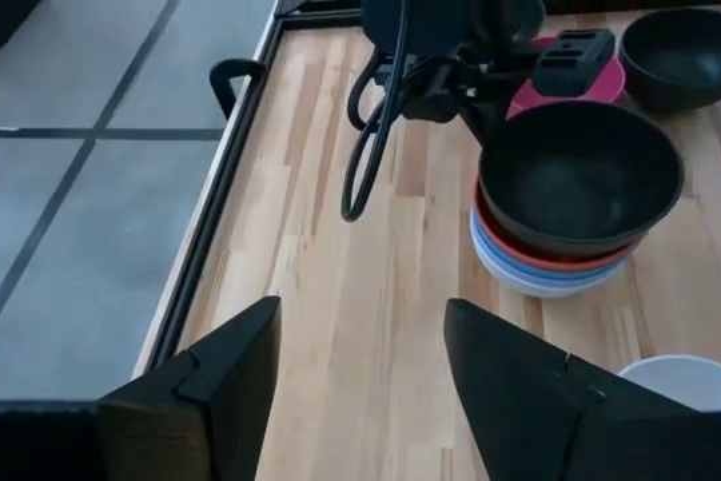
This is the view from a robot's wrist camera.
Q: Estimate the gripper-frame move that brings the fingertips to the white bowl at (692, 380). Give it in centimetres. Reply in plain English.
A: 29 centimetres to the right, 17 centimetres down and 20 centimetres forward.
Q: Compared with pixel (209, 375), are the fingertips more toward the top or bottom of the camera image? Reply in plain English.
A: The fingertips are nearer the top of the camera image than pixel (209, 375).
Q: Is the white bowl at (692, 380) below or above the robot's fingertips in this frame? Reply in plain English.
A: The white bowl at (692, 380) appears below the robot's fingertips in the frame.
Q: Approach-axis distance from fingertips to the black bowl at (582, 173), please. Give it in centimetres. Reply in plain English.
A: 30 centimetres along the approach axis.
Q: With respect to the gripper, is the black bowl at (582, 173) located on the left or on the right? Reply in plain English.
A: Right, as far as I can tell.
